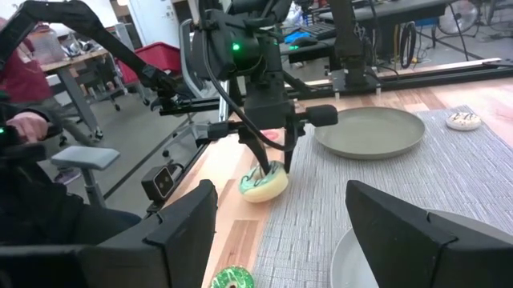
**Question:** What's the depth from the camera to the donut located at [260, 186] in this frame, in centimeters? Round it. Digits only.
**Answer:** 39

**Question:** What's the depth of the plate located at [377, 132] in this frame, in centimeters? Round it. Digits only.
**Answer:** 51

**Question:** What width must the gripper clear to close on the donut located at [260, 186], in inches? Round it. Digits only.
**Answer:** 3

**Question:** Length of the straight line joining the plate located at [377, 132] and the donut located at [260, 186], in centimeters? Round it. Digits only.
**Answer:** 27

